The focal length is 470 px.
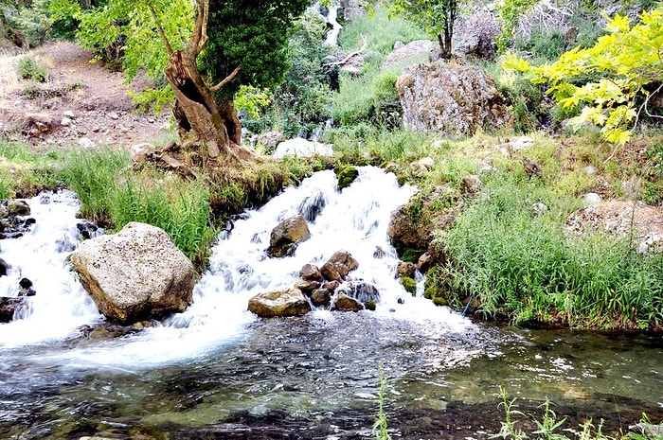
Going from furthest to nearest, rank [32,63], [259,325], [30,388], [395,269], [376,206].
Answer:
[32,63], [376,206], [395,269], [259,325], [30,388]

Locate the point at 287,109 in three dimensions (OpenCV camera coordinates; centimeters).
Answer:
(-157, -395, 1683)

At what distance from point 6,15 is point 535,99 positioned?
22.2 metres

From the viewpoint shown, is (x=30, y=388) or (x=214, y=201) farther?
(x=214, y=201)

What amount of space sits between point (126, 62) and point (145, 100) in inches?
40.3

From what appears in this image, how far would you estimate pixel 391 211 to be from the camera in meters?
8.83

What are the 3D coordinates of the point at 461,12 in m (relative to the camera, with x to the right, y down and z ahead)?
(3.93, -6.26, 14.26)

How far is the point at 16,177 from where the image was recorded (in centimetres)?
1005

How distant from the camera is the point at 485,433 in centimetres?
341

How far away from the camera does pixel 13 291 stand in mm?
6949

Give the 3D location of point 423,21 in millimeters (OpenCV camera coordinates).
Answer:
(2343, -5046, 11977)

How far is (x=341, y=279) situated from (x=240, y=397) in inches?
140

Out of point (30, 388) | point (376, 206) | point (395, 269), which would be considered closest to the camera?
point (30, 388)

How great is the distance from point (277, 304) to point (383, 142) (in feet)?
20.1

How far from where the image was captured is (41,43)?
23172 millimetres

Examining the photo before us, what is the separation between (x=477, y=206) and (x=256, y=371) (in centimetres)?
475

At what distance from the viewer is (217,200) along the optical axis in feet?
31.3

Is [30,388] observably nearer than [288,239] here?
Yes

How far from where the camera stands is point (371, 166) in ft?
35.9

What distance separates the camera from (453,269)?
7.11 metres

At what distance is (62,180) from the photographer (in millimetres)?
10242

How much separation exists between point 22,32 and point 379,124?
1825 cm

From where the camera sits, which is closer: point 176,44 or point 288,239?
point 288,239
